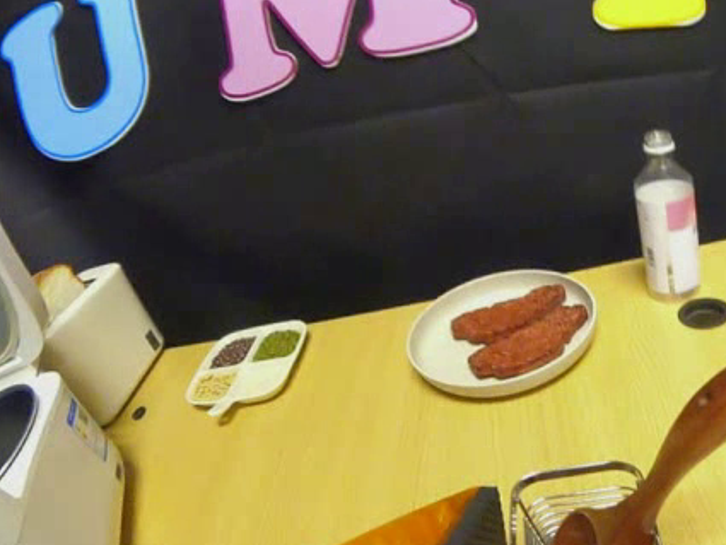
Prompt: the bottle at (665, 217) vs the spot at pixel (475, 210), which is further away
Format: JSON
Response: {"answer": "spot at pixel (475, 210)"}

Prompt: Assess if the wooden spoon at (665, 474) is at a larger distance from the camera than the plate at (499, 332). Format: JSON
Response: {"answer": false}

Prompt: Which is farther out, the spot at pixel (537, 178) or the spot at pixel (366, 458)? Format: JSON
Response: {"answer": "spot at pixel (537, 178)"}

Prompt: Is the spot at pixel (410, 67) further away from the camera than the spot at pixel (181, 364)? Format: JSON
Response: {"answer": false}

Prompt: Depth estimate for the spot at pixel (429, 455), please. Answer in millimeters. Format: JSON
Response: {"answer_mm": 465}

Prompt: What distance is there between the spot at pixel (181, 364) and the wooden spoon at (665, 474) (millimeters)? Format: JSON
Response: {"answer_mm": 763}

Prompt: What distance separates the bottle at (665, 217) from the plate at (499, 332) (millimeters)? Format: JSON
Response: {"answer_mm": 224}

